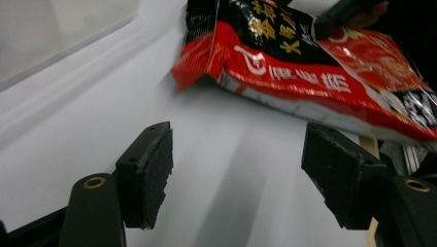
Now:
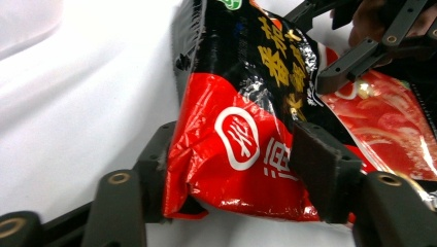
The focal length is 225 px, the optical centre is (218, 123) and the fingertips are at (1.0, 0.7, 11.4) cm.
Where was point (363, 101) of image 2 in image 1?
[351, 42]
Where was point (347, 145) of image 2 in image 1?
[333, 66]
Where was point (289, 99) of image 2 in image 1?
[282, 45]
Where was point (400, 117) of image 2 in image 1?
[381, 51]
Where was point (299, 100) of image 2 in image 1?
[294, 42]
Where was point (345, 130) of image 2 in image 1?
[335, 60]
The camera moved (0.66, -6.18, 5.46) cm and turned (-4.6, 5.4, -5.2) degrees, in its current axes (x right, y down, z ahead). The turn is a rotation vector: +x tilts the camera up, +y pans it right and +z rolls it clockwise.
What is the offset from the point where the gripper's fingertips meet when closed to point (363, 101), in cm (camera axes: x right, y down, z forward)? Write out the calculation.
Same point in image 1: (351, 42)
Lens distortion: small
With the camera's turn undone = (351, 42) rotated by (4.6, -5.4, 5.2) degrees = (335, 37)
Shift in y = 37 - 101 = -64 px
Pixels from centre = 37 - 123 = -86 px
Depth = (focal length * move down - pixels from centre * move ahead) / shift = (225 * (-6.18) - (-86) * 5.46) / (-64) = (-1390.5 - (-469.56)) / (-64) = -920.94 / (-64) = 14.4 cm
Right of the camera ≈ 9.4 cm
Down from the camera ≈ -1.5 cm
Offset = (right, down, depth) - fingertips = (9.4, -1.5, 14.4) - (1.0, 0.7, 11.4) = (8.4, -2.2, 3.0) cm
Would closing now pinch that exact spot? no
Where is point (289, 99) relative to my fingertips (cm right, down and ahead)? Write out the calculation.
Same point in image 1: (282, 45)
Lens distortion: small
With the camera's turn undone = (282, 45) rotated by (4.6, -5.4, 5.2) degrees = (269, 32)
Shift in y = 32 - 99 = -67 px
Pixels from centre = 32 - 123 = -91 px
Depth = (focal length * move down - pixels from centre * move ahead) / shift = (225 * (-6.18) - (-91) * 5.46) / (-67) = (-1390.5 - (-496.86)) / (-67) = -893.64 / (-67) = 13.3 cm
Right of the camera = (x - centre x) * depth / focal length = (289 - 218) * 13.3 / 225 = 4.2 cm
Down from the camera = (y - centre y) * depth / focal length = (99 - 123) * 13.3 / 225 = -1.4 cm
Offset = (right, down, depth) - fingertips = (4.2, -1.4, 13.3) - (1.0, 0.7, 11.4) = (3.2, -2.1, 1.9) cm
Would closing now pinch that exact spot? no
